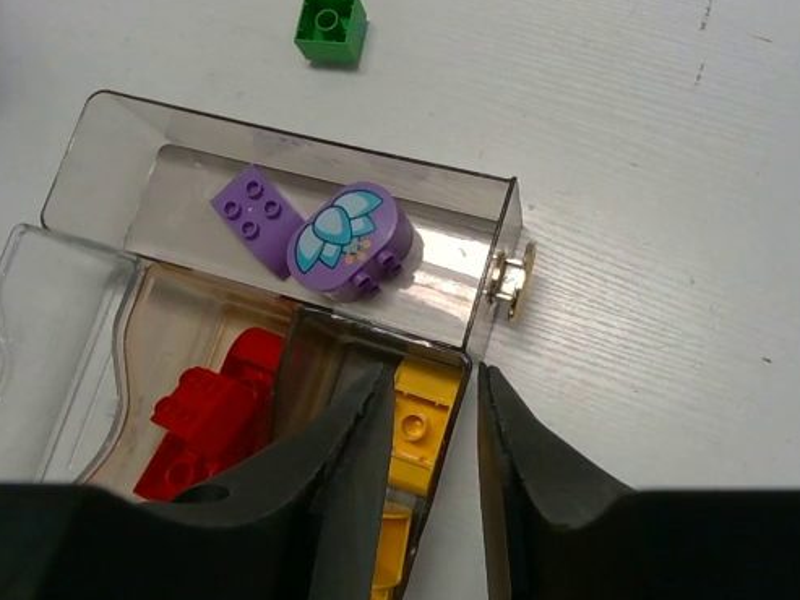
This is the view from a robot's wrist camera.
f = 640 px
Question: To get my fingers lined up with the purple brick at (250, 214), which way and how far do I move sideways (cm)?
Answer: 10.8 cm to the left.

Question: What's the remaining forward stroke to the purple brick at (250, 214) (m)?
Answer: Estimated 0.172 m.

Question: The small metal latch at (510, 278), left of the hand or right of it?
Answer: Easy: right.

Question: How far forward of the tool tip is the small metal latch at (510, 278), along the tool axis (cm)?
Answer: Something like 11.9 cm.

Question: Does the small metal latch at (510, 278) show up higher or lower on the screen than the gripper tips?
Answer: In the picture, the small metal latch at (510, 278) appears higher than the gripper tips.

